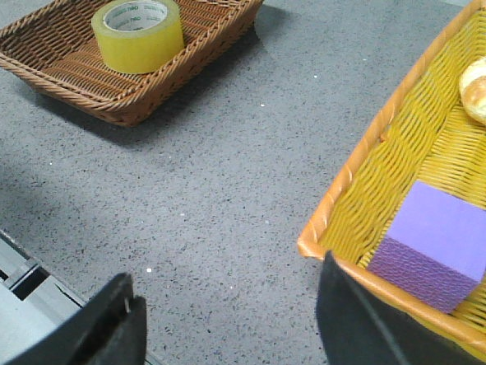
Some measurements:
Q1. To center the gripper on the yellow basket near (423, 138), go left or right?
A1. That's right.

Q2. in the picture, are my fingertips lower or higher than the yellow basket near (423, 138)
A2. In the picture, the fingertips appear lower than the yellow basket near (423, 138).

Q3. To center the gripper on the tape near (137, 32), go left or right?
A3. That's left.

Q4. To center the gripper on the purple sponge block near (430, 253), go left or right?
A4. That's right.

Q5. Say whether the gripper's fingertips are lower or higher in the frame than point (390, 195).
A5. The gripper's fingertips are lower in the frame.

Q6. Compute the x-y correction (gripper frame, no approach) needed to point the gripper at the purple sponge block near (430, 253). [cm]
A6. It's 12.9 centimeters to the right and 5.9 centimeters down.

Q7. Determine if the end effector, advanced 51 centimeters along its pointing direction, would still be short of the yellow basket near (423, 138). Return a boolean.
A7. false

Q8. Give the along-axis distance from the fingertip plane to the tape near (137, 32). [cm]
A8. Estimated 41.8 centimeters.

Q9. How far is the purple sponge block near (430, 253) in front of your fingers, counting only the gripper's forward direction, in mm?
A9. 131 millimeters along the approach axis.

